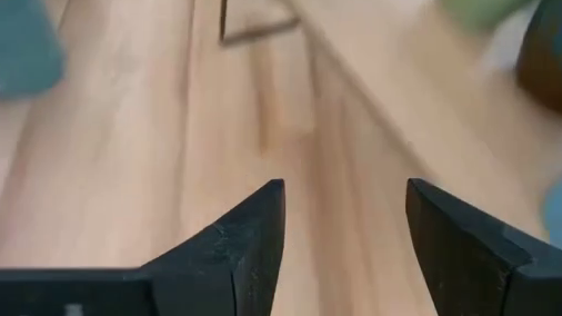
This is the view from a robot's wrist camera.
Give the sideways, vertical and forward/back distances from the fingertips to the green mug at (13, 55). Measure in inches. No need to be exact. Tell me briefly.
10 in left, 0 in up and 8 in forward, gripper frame.

